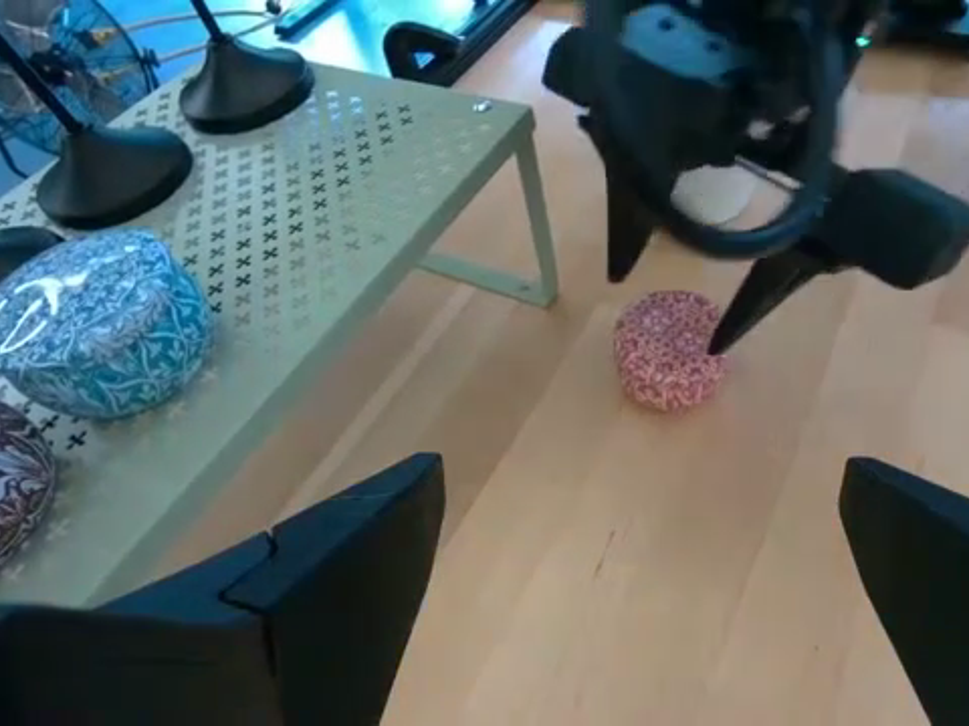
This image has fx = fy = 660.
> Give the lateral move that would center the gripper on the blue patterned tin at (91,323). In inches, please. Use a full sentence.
Compared with the fingertips, the blue patterned tin at (91,323) sits off to the side by 6.3 inches left.
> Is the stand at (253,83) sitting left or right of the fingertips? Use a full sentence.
Relative to the end effector, the stand at (253,83) falls on the left.
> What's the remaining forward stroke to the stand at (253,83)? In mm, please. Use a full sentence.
Projected onto the approach axis, the distance from the fingertips to the stand at (253,83) comes to 255 millimeters.
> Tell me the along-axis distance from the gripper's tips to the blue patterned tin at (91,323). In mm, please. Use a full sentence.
Along the tool axis, the blue patterned tin at (91,323) sits beyond the tool tip by 94 millimeters.
